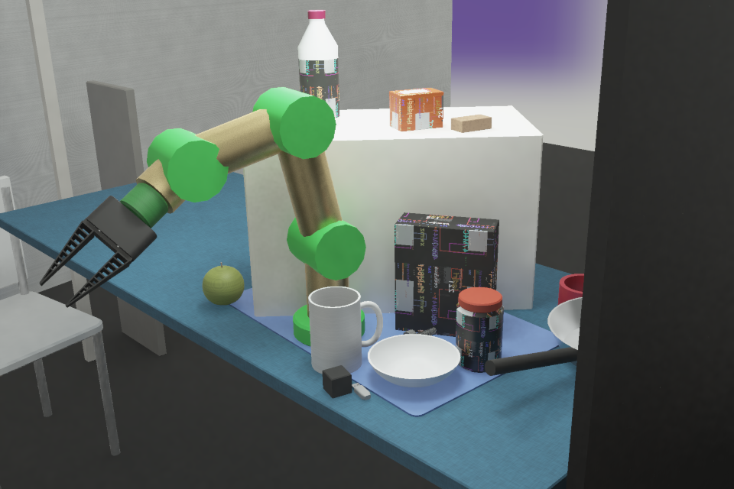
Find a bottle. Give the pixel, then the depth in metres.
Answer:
[319, 63], 1.328 metres

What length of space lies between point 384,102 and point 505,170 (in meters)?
4.406

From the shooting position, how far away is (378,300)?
1379 mm

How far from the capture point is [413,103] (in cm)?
132.0

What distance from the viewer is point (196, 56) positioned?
13.653 feet

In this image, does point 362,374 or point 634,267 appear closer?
point 634,267

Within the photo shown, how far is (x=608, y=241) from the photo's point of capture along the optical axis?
702 millimetres

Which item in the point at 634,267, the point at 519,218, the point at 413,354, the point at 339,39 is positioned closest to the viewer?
the point at 634,267

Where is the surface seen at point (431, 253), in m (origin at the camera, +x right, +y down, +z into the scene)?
(0.104, 0.014, 1.257)

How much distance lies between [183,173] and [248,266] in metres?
0.525

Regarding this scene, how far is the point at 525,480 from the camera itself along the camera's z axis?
947mm

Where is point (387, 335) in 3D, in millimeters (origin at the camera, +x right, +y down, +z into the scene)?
(34, 152, 1309)

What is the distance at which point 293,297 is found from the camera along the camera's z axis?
137.3 cm

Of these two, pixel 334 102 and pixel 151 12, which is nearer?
pixel 334 102

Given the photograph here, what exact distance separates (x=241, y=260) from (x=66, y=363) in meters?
1.708

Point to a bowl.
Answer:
(414,360)

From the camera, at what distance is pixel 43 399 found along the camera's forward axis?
2653 millimetres

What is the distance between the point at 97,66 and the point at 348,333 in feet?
9.801

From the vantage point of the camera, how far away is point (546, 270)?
5.132ft
